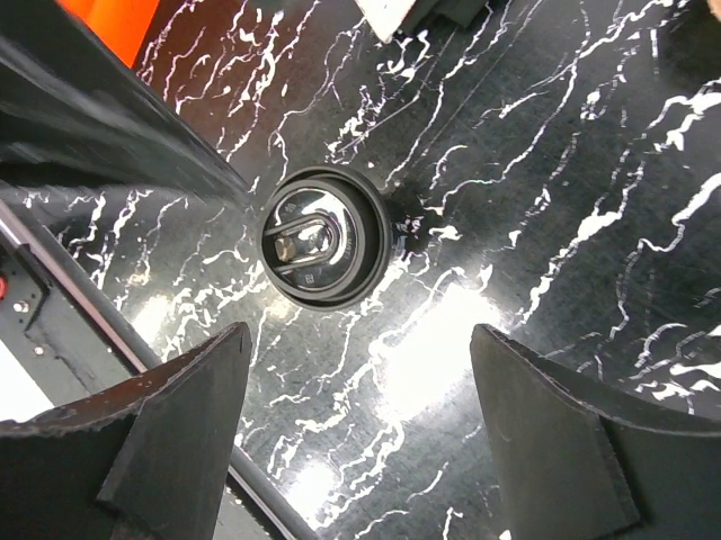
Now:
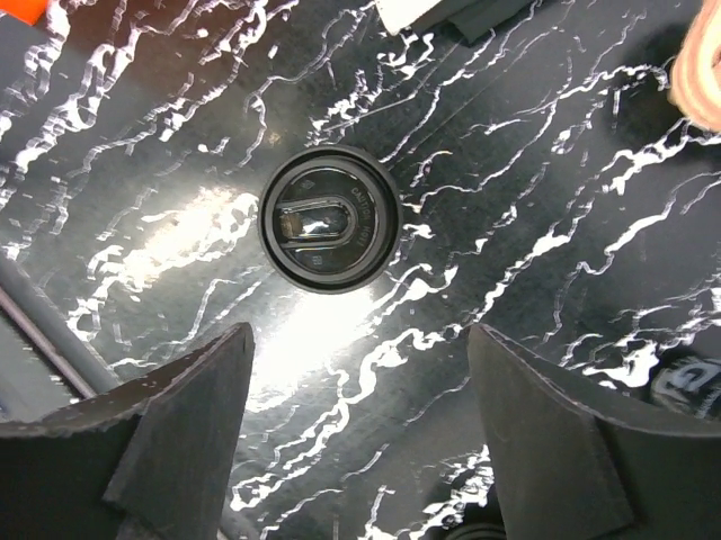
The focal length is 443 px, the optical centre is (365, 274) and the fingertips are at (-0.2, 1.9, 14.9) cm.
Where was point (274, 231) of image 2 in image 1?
[266, 257]
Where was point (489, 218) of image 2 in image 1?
[519, 207]
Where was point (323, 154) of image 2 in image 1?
[305, 176]
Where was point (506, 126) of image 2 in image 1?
[521, 104]
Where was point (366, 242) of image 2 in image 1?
[350, 254]
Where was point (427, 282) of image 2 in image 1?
[462, 286]
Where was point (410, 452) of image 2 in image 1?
[474, 471]
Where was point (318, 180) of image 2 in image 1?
[298, 202]
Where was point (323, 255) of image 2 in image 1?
[314, 273]
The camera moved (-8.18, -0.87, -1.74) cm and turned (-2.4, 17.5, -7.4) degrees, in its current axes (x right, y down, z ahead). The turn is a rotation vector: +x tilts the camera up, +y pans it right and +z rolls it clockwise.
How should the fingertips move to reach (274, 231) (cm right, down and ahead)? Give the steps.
Same point in image 1: (266, 257)
Lens distortion: small
Corrected for the turn = (266, 257) rotated by (2.4, -17.5, 7.4) degrees = (113, 211)
Parallax in x = 113 − 274 = -161 px
Pixels from centre = 113 − 365 = -252 px
Depth = (focal length × move right − pixels from centre × move ahead) ÷ parallax = (443 × (-8.18) − (-252) × (-1.74)) ÷ (-161) = (-3623.74 − 438.48) ÷ (-161) = -4062.22 ÷ (-161) = 25.2 cm
Right of the camera = (x − centre x) × depth ÷ focal length = (274 − 365) × 25.2 ÷ 443 = -5.2 cm
Down from the camera = (y − centre y) × depth ÷ focal length = (231 − 274) × 25.2 ÷ 443 = -2.4 cm
Offset = (right, down, depth) − fingertips = (-5.2, -2.4, 25.2) − (-0.2, 1.9, 14.9) = (-5.0, -4.3, 10.3) cm
Between the fingers? no
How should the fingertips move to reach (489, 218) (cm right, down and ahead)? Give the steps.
Same point in image 1: (519, 207)
Lens distortion: small
Corrected for the turn = (519, 207) rotated by (2.4, -17.5, 7.4) degrees = (387, 203)
Parallax in x = 387 − 489 = -102 px
Pixels from centre = 387 − 365 = 22 px
Depth = (focal length × move right − pixels from centre × move ahead) ÷ parallax = (443 × (-8.18) − 22 × (-1.74)) ÷ (-102) = (-3623.74 − (-38.28)) ÷ (-102) = -3585.46 ÷ (-102) = 35.2 cm
Right of the camera = (x − centre x) × depth ÷ focal length = (489 − 365) × 35.2 ÷ 443 = 9.9 cm
Down from the camera = (y − centre y) × depth ÷ focal length = (218 − 274) × 35.2 ÷ 443 = -4.4 cm
Offset = (right, down, depth) − fingertips = (9.9, -4.4, 35.2) − (-0.2, 1.9, 14.9) = (10.1, -6.3, 20.3) cm
Between the fingers? no
